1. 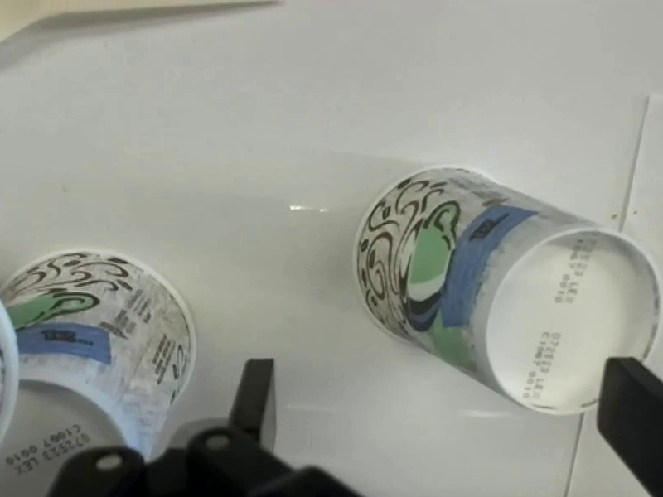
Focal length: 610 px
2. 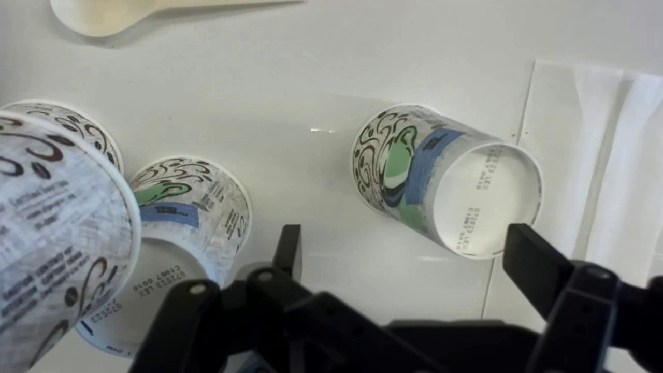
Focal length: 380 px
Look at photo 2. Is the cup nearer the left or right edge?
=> Right
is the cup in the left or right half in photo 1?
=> Right
